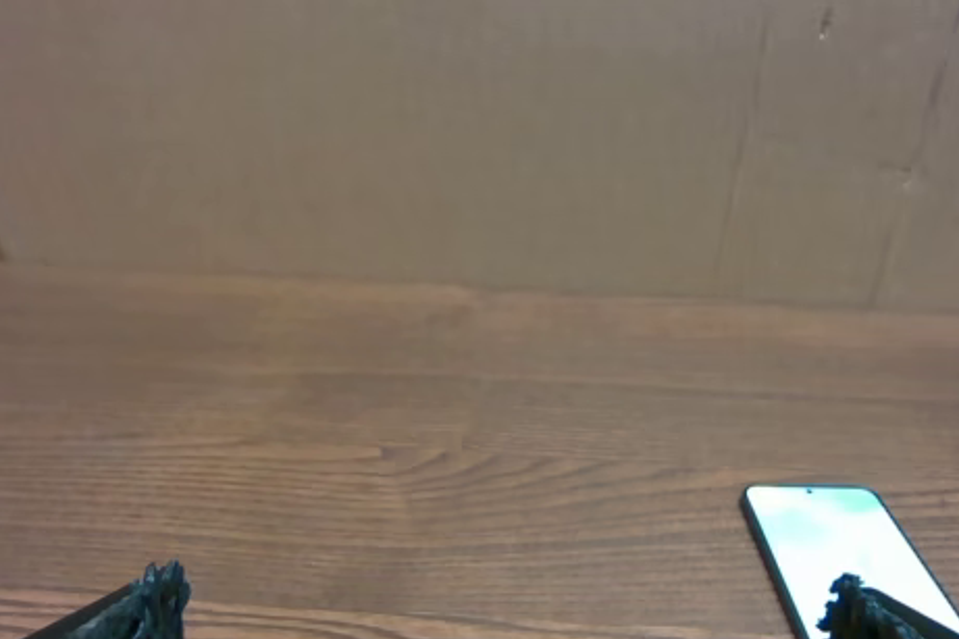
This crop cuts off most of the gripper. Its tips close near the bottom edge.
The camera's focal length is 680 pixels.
Question: How far must the end effector move forward until its tips are level with the phone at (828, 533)? Use a full sentence.
Answer: The remaining forward travel before the fingers are even with the phone is 20.4 centimetres.

Question: Relative to where the hand is now, is the phone left or right? Use a full sentence.
Answer: To grasp the phone, the jaws have to slide right.

